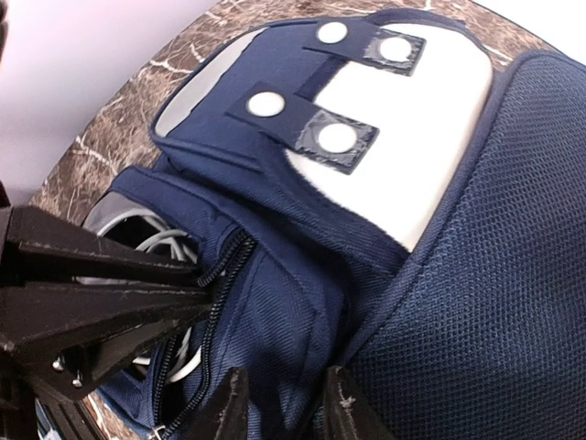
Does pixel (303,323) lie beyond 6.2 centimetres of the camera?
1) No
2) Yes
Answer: 2)
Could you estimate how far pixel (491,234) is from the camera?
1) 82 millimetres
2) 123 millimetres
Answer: 1)
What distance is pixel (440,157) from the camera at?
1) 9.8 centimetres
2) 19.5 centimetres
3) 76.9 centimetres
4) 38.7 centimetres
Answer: 1)
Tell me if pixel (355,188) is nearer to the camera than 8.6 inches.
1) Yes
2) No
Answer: 1)
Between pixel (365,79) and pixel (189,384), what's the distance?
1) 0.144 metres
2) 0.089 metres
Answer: 1)
